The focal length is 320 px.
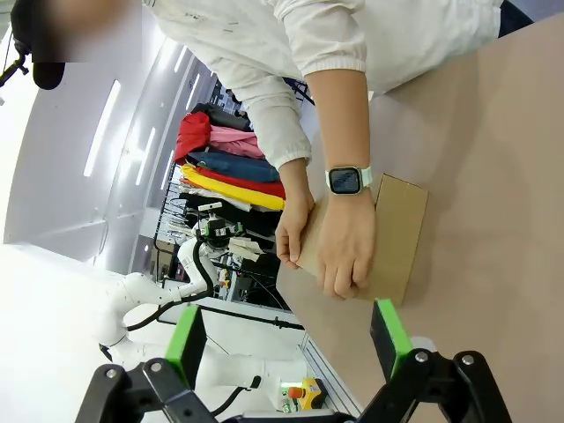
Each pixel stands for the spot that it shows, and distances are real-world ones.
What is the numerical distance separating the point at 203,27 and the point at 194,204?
162.3cm

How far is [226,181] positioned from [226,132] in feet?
1.209

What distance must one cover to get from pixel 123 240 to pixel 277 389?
5013 millimetres

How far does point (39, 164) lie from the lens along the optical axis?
201.8 centimetres

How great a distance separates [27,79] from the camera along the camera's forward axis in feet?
5.148

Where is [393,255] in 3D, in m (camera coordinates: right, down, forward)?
(0.162, 0.053, 0.446)

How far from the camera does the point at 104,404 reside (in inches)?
2.89

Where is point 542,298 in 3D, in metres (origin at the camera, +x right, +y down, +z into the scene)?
(0.249, 0.076, 0.226)

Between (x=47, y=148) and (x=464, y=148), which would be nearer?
(x=464, y=148)

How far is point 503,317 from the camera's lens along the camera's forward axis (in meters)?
0.268

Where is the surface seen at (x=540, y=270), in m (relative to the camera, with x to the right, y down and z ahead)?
(0.253, 0.051, 0.237)

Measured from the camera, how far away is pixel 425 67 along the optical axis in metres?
0.516

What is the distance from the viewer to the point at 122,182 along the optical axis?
4.310 meters

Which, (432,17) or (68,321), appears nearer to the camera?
(432,17)

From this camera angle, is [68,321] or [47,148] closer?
[68,321]

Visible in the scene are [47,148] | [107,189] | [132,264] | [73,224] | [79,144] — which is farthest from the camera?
[132,264]

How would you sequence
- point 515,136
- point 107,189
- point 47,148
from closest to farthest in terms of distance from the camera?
1. point 515,136
2. point 47,148
3. point 107,189

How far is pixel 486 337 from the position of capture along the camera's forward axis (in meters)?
0.281

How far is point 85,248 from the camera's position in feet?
11.387

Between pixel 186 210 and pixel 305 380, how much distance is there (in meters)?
1.541

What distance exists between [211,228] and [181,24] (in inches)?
23.73

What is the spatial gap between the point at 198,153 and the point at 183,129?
222 mm

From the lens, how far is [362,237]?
0.411 m
